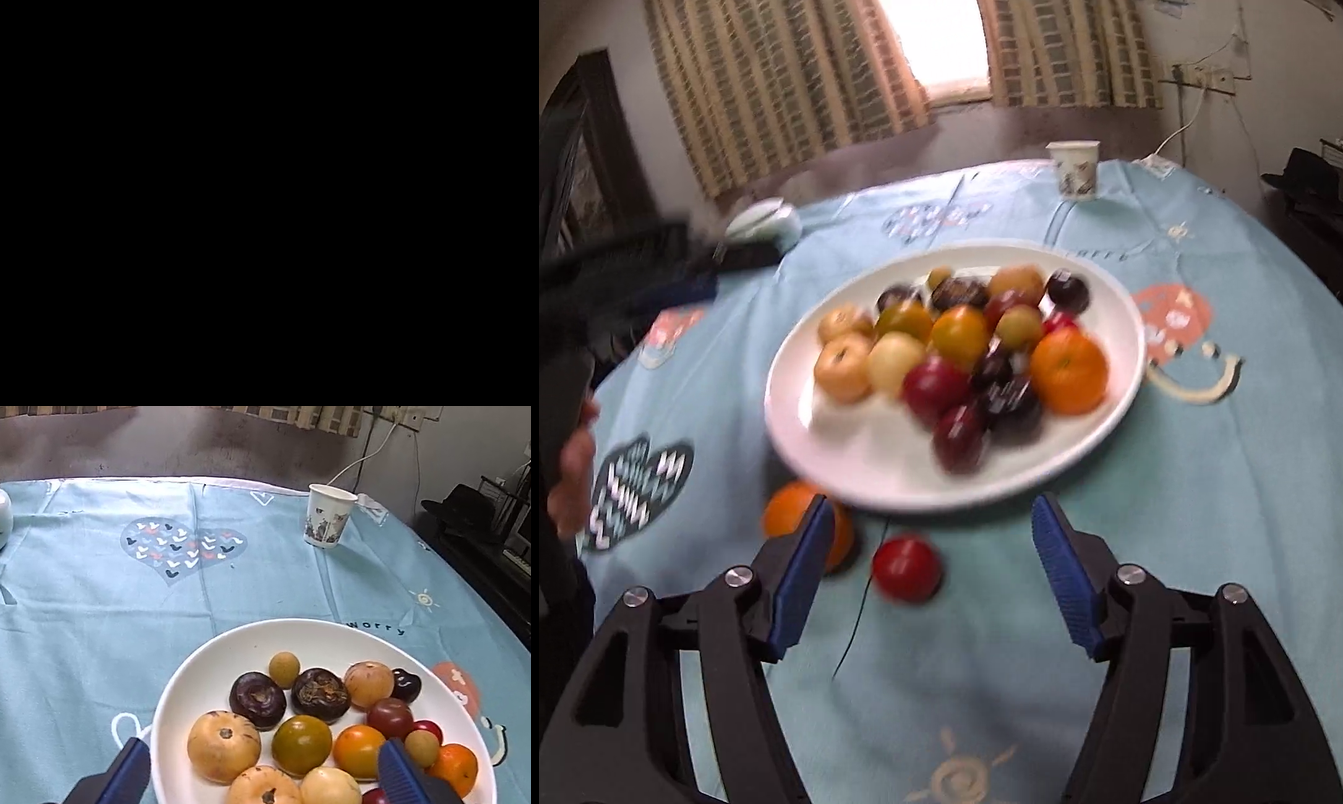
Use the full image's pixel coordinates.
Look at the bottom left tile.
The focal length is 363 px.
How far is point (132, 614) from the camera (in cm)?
32.6
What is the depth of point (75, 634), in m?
0.29
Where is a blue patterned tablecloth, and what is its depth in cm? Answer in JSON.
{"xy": [57, 637], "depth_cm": 28.3}
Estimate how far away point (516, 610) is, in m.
0.89
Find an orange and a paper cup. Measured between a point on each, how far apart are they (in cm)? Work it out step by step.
Orange: at (454, 770), depth ~ 21.9 cm
Paper cup: at (327, 516), depth ~ 48.4 cm
Offset across the image ~ 27.4 cm
Depth offset = 48.4 - 21.9 = 26.5 cm
Straight-line distance = sqrt(offset across the image**2 + depth offset**2) = sqrt(27.4**2 + 26.5**2) = 38.1 cm
